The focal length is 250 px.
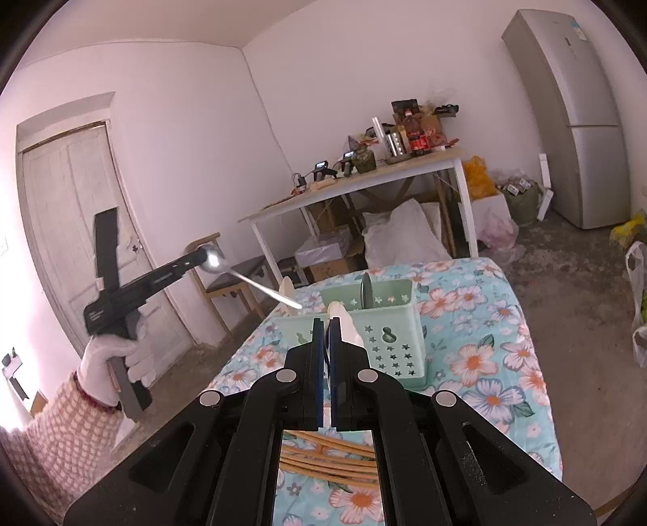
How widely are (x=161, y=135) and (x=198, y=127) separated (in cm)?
36.7

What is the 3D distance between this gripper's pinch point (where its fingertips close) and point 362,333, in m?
0.154

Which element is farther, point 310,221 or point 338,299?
point 310,221

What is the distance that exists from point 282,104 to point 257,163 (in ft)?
2.382

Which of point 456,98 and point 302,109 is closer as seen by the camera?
point 456,98

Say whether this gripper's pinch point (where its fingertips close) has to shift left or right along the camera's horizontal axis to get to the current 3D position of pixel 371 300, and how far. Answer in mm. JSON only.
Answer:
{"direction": "right", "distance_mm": 43}

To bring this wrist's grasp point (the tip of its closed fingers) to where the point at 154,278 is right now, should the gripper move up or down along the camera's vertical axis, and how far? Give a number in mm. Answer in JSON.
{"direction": "up", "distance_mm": 25}

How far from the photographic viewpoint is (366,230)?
1425mm

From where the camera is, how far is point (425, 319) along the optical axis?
0.385 m

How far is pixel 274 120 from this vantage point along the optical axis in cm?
229.9

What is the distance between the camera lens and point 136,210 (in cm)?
126.9

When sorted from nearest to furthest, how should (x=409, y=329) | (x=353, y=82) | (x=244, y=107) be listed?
1. (x=409, y=329)
2. (x=353, y=82)
3. (x=244, y=107)

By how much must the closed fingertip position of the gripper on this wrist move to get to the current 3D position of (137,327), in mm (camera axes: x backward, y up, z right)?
(-63, -26, -199)

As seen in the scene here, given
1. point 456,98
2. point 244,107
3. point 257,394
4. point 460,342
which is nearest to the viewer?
point 257,394

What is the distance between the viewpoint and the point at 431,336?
35.2 cm

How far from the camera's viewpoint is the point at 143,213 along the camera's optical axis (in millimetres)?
1294

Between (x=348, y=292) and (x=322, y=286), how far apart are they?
0.299 m

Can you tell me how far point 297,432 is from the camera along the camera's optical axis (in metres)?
0.273

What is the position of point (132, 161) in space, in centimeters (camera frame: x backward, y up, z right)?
(-116.5, 70.4, -133.6)

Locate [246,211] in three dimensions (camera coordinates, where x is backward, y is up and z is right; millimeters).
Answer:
(-2000, 469, -720)

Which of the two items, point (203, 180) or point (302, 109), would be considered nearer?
point (203, 180)

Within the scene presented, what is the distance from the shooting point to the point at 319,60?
178.0cm

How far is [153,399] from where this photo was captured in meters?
1.139

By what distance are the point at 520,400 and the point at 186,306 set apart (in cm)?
183.3

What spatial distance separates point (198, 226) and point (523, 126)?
8.816ft

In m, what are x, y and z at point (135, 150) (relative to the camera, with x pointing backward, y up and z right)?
(-1.172, 0.795, -1.342)

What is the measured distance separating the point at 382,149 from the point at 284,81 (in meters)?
1.655
